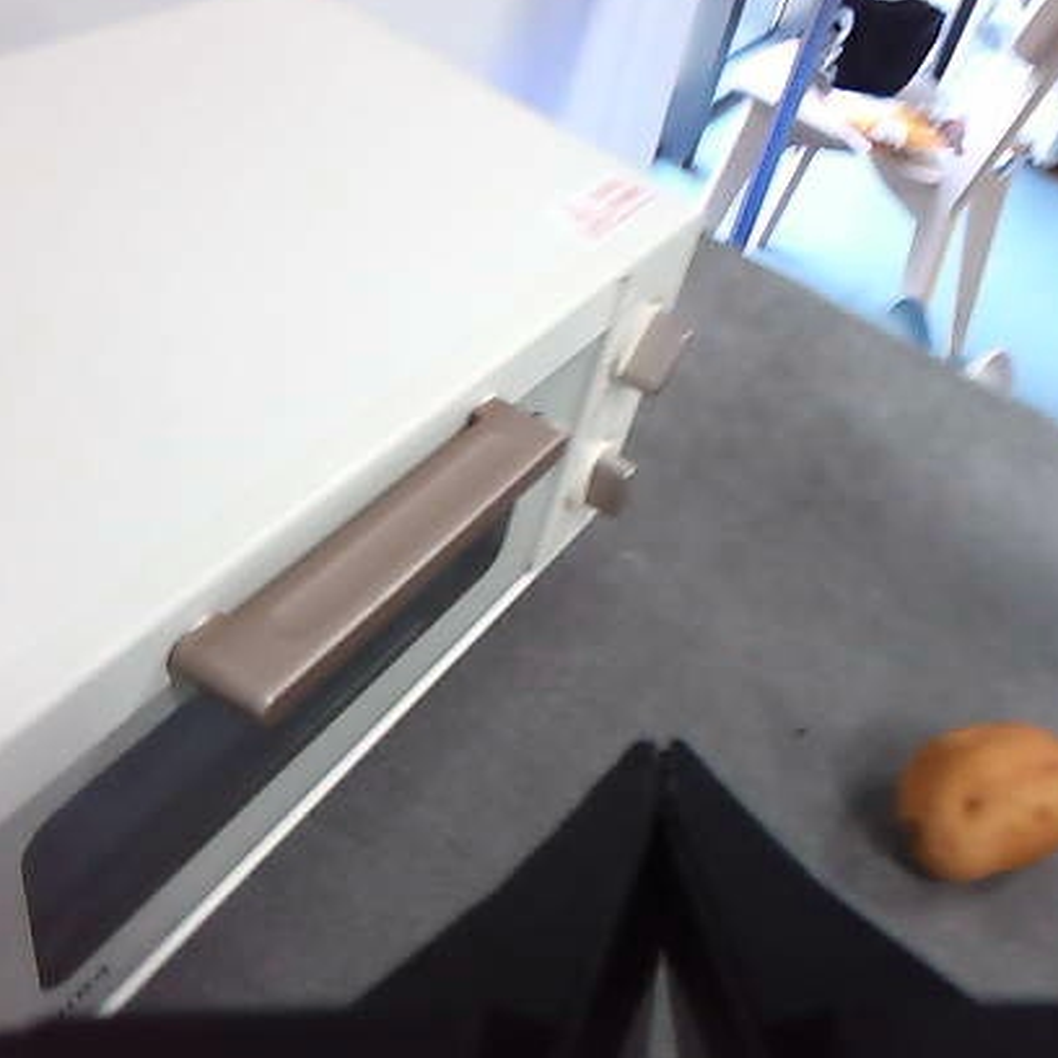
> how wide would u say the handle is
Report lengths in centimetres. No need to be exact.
3 cm.
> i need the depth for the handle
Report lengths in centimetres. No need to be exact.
30 cm.
